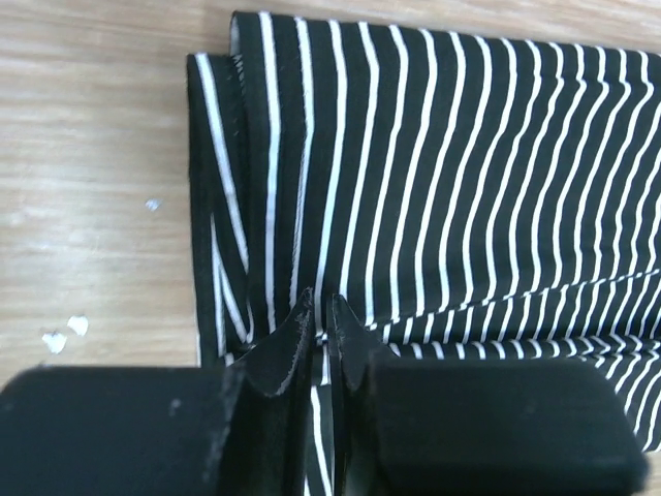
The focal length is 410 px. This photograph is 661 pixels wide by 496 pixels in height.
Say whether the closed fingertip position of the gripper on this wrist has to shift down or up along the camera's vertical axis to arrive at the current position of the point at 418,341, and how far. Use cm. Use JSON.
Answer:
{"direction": "down", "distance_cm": 2.2}

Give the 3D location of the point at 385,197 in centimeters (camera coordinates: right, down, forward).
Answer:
(2.0, -1.9, 15.0)

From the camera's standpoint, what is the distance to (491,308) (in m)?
0.182

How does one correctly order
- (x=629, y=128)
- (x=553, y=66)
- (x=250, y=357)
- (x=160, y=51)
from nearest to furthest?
1. (x=250, y=357)
2. (x=160, y=51)
3. (x=553, y=66)
4. (x=629, y=128)

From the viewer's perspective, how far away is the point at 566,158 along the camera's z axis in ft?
0.543

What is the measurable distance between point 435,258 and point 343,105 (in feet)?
0.242

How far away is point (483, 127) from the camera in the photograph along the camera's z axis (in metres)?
0.149

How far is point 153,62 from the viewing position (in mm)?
117

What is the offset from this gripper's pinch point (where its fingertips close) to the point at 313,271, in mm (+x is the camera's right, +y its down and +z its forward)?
(-3, -10, 3)

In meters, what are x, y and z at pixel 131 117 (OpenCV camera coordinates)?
(-0.060, -0.040, 0.121)

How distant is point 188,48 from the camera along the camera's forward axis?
4.65 inches

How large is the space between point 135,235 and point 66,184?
0.025 m

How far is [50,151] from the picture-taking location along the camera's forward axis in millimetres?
119

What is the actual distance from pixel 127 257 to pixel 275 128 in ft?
0.217

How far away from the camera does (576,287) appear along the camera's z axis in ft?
0.623

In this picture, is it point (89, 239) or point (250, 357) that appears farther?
point (89, 239)

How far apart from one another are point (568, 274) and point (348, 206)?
0.372 ft

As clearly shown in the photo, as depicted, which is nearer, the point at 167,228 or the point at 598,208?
the point at 167,228

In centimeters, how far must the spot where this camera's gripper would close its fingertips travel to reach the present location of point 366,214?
3.5

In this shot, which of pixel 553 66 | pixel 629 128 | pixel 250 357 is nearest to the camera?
pixel 250 357

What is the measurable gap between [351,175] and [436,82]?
0.136 feet

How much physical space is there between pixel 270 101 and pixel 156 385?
10.5 centimetres

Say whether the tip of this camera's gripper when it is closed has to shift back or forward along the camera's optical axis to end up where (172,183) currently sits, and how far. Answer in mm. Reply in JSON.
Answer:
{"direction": "back", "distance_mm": 18}

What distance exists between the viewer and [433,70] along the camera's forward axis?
132mm

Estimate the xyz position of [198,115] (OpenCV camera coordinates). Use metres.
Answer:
(-0.040, -0.041, 0.121)

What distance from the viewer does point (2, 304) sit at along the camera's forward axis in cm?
13.2
